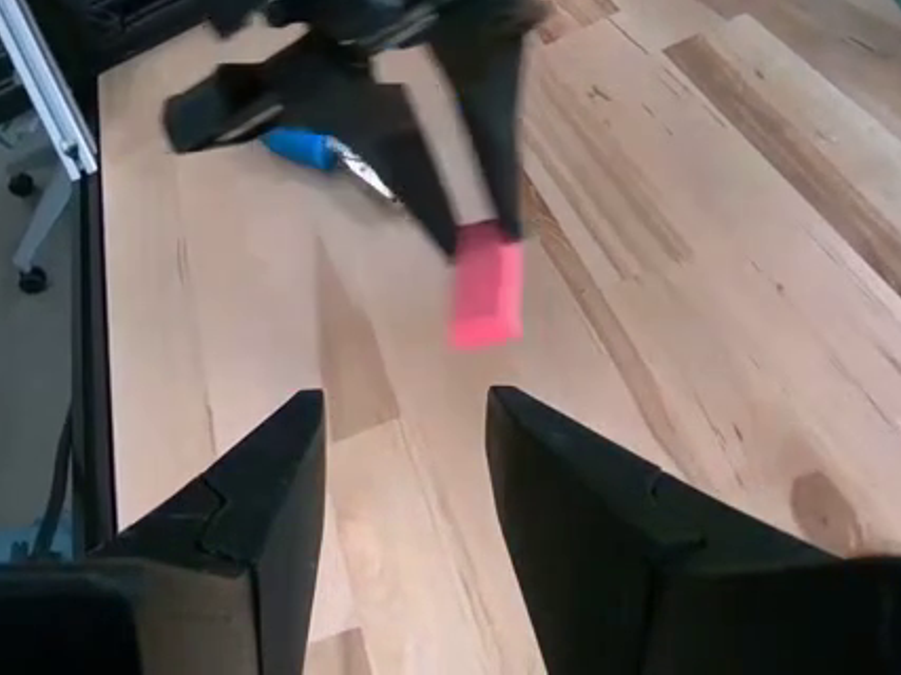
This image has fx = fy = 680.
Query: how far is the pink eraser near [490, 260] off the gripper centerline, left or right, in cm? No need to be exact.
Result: right by 4
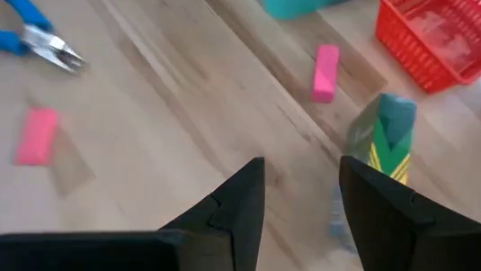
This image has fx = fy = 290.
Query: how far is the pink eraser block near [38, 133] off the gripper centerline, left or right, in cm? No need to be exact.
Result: left by 22
